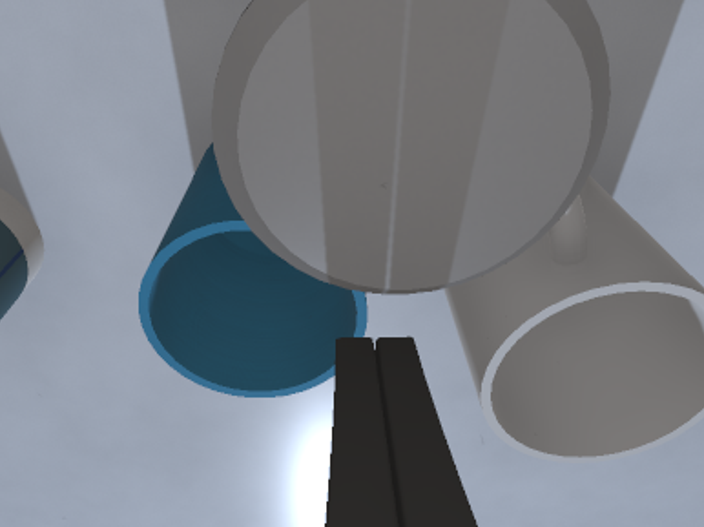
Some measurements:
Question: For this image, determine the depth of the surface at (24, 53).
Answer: 7.1 in

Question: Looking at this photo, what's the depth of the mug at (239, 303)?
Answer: 7.9 in

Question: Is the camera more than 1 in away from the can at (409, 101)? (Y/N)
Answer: Y

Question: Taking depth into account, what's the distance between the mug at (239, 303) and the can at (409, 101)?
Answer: 5.9 in

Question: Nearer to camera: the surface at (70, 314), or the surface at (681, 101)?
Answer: the surface at (681, 101)

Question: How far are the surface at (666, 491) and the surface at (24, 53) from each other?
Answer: 16.3 in

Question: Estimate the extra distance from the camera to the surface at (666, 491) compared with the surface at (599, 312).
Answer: 5.0 in

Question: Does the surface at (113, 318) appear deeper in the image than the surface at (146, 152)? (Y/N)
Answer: Y

